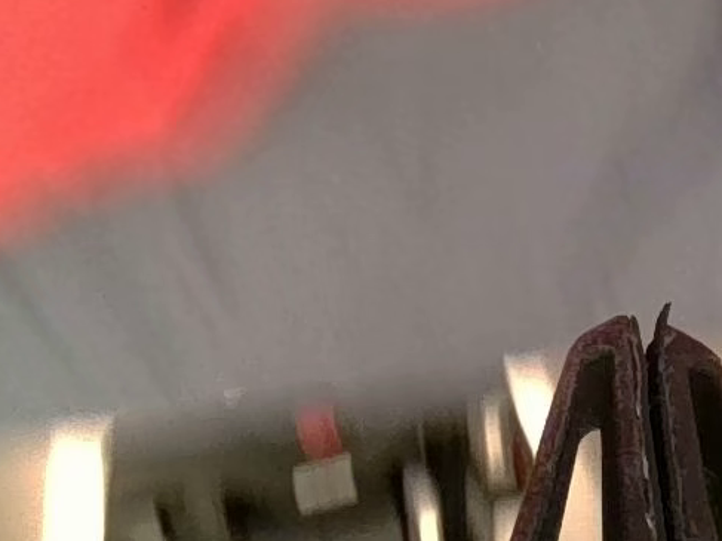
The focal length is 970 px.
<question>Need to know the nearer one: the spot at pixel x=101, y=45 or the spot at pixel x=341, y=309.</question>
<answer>spot at pixel x=101, y=45</answer>
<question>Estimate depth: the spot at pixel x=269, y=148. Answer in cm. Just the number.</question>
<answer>27.3</answer>
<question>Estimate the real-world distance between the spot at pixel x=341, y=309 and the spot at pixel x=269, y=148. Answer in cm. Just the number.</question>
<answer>5.3</answer>
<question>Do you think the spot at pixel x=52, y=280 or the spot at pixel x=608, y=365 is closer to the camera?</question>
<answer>spot at pixel x=608, y=365</answer>
